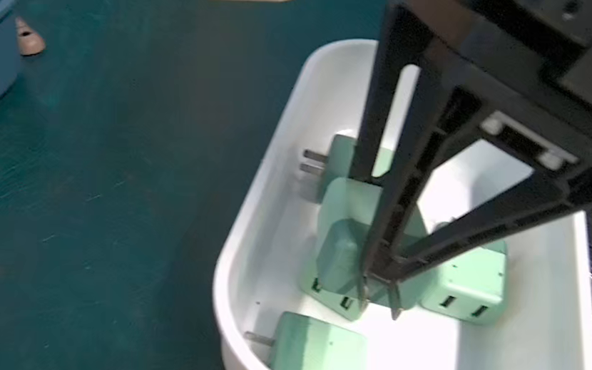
(1) depth check: point [250, 304] beyond point [34, 24]?
[A] No
[B] Yes
Solution: A
(2) Now determine: point [388, 215] or point [244, 125], which is farther from the camera?
[A] point [244, 125]
[B] point [388, 215]
Solution: A
(3) How far is point [458, 35] from where the picture was taken?
[A] 0.312 metres
[B] 0.146 metres
[C] 0.665 metres
Solution: B
(4) How far is point [237, 105] from me, looking through this camera?
[A] 0.725 metres
[B] 0.352 metres
Solution: B
